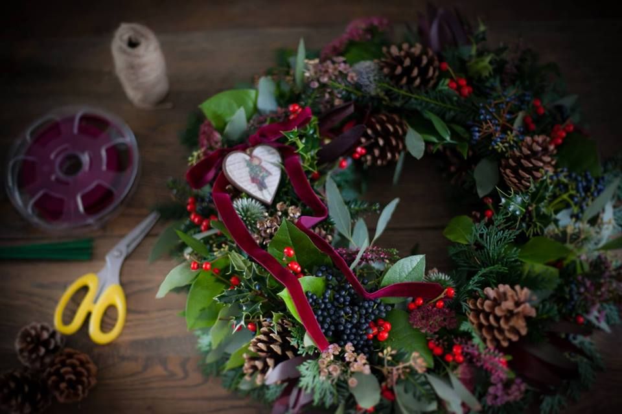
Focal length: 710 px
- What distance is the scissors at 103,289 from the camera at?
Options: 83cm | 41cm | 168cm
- 83cm
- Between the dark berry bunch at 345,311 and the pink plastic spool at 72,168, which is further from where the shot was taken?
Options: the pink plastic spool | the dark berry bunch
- the pink plastic spool
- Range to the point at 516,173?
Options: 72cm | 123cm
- 72cm
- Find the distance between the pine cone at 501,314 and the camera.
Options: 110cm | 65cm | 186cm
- 65cm
